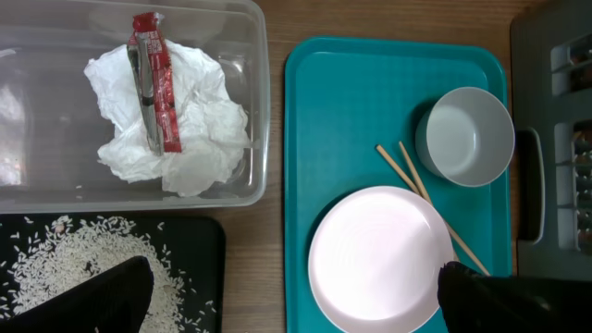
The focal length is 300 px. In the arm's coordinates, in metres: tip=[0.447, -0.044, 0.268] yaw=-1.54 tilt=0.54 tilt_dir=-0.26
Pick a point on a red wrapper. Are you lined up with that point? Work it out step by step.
Red wrapper: at (146, 21)
Going straight down, the gripper lands at: (256, 207)
Gap right in the picture ≈ -0.100 m
Gap up in the picture ≈ 0.164 m
Picture right, in the arm's axes = (cos(yaw), sin(yaw)) = (cos(-1.54), sin(-1.54)) = (0.031, -1.000)
Picture up, in the arm's axes = (-sin(yaw), cos(yaw)) = (1.000, 0.031)
Move = gap right × picture right + gap up × picture up = -0.100 × (0.031, -1.000) + 0.164 × (1.000, 0.031) = (0.161, 0.105) m
Target = tip + move = (0.447, -0.044) + (0.161, 0.105) = (0.608, 0.061) m
Distance to move = √(0.161² + 0.105²) = 0.192 m
Lined up (within 0.02 m)? 0.192 ≥ 0.02, so no
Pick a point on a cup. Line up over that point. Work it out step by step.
Cup: at (465, 139)
Going straight down, the gripper lands at: (256, 207)
Gap right in the picture ≈ 0.278 m
Gap up in the picture ≈ 0.091 m
Picture right, in the arm's axes = (cos(yaw), sin(yaw)) = (cos(-1.54), sin(-1.54)) = (0.031, -1.000)
Picture up, in the arm's axes = (-sin(yaw), cos(yaw)) = (1.000, 0.031)
Move = gap right × picture right + gap up × picture up = 0.278 × (0.031, -1.000) + 0.091 × (1.000, 0.031) = (0.100, -0.275) m
Target = tip + move = (0.447, -0.044) + (0.100, -0.275) = (0.547, -0.319) m
Distance to move = √(0.100² + (-0.275)²) = 0.293 m
Lined up to begin with (within 0.02 m)? 0.293 ≥ 0.02, so no
